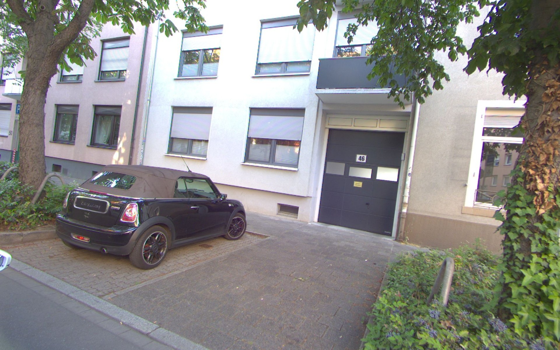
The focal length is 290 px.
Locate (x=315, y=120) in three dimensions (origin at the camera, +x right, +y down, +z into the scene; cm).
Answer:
(108, -188, 903)

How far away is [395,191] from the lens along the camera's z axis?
8.67 metres

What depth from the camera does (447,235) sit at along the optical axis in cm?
743

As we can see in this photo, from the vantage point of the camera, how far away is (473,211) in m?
7.26

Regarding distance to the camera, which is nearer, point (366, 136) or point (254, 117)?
point (366, 136)

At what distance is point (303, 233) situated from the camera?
757cm

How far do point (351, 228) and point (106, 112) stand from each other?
40.0 ft

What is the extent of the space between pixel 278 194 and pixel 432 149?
4.73 meters

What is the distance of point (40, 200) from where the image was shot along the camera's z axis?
5323mm

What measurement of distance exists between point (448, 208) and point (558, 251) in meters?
5.94

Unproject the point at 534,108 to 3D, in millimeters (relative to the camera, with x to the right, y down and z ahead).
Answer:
(1990, -566, 2266)

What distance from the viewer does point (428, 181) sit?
305 inches

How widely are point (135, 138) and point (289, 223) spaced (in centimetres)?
810

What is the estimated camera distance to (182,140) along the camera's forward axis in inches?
456

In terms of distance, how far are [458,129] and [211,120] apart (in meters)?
7.98

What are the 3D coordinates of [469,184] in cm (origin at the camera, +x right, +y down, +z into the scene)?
(481, 4, 736)

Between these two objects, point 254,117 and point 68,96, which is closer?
point 254,117

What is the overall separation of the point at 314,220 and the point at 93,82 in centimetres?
1249

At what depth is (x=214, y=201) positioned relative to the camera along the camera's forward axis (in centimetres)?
563

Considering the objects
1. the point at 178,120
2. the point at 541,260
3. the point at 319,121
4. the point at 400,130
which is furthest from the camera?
the point at 178,120

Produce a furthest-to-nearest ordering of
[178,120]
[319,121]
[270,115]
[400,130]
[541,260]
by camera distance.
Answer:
1. [178,120]
2. [270,115]
3. [319,121]
4. [400,130]
5. [541,260]

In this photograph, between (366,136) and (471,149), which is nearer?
(471,149)

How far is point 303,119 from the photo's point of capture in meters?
9.31
